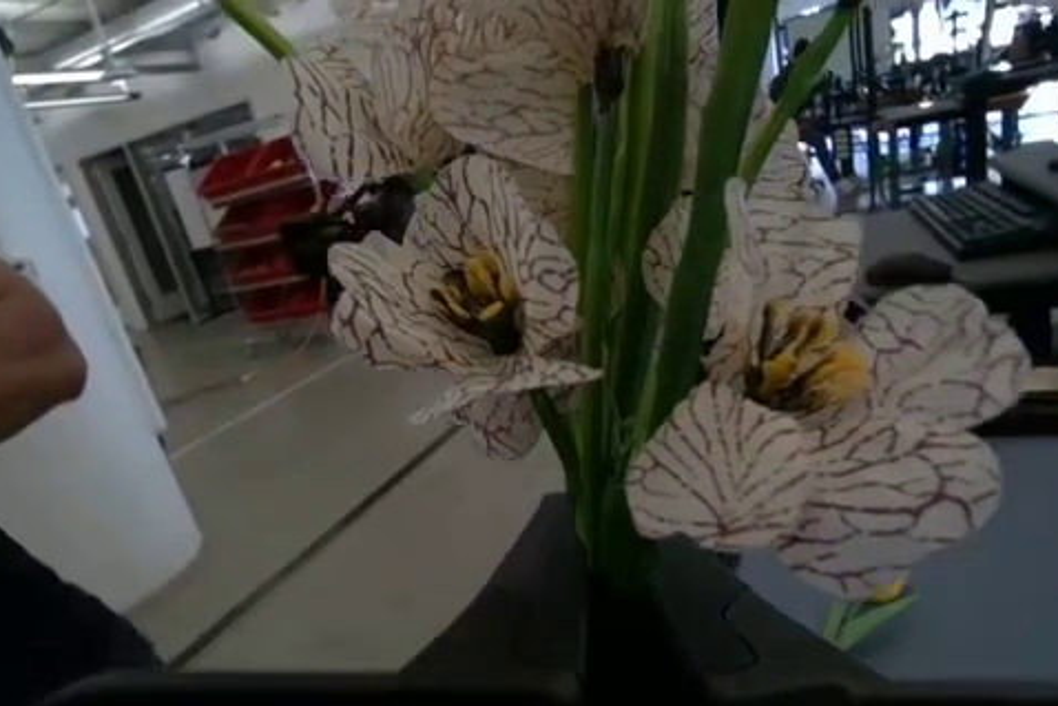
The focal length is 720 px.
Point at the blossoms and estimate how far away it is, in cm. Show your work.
Location: (476, 288)
Edges: (410, 366), (559, 240)
Size in the image = √((559 - 410)² + (366 - 240)²) = 195 px
Physical size ≈ 2.4 cm
Depth = focal length · physical size / size in the image = 720 · 2.4 / 195 = 8.9 cm
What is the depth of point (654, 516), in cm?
7.5
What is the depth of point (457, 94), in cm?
9.4
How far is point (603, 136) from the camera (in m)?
0.09
